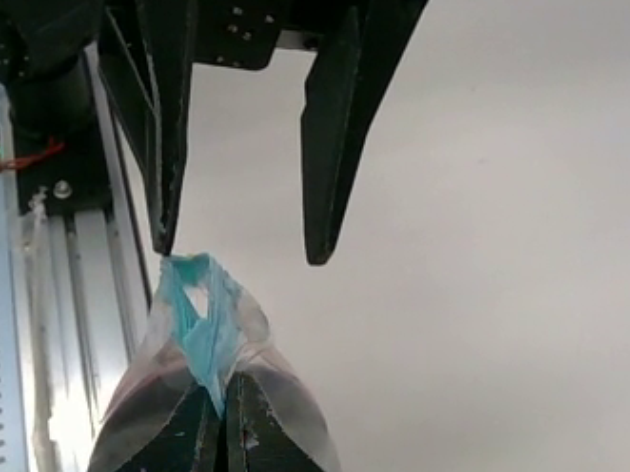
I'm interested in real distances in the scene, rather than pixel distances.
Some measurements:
<question>Judging from the image, how far is the spot at pixel x=381, y=225 from the spot at pixel x=328, y=155?</question>
<answer>The distance is about 33.1 centimeters.</answer>
<question>how much farther is the spot at pixel x=351, y=360 compared to the spot at pixel x=328, y=155</question>
<answer>Around 25.6 centimeters, I think.</answer>
<question>Nearer to camera: the spot at pixel x=71, y=118, or the spot at pixel x=157, y=187?</question>
<answer>That would be the spot at pixel x=157, y=187.</answer>
<question>Please determine how far apart the spot at pixel x=558, y=366 and the spot at pixel x=351, y=360 are.</question>
<answer>It comes to 13.4 centimeters.</answer>
<question>need distance the spot at pixel x=71, y=118 to the spot at pixel x=157, y=187</question>
<answer>Best guess: 39.0 centimeters.</answer>
